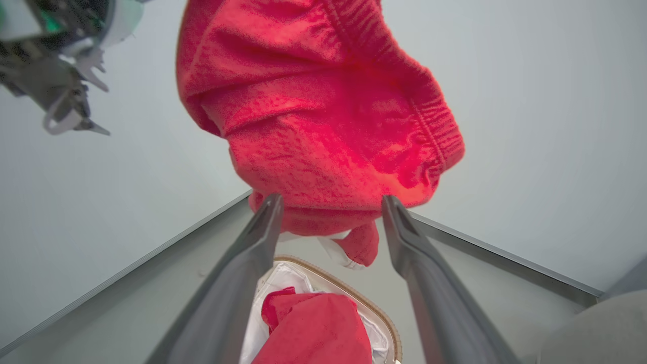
nearest to cam (the point at (x=351, y=281)|the basket seen at (x=383, y=323)):
basket seen at (x=383, y=323)
3D dist the hanging cloth seen at (x=323, y=111) to the point at (x=174, y=308) (cm):
61.6
measured depth of the hanging cloth seen at (x=323, y=111) (cm):
13.4
more distant of the plain red garment seen at (x=313, y=328) / the point at (x=317, y=218):
plain red garment seen at (x=313, y=328)
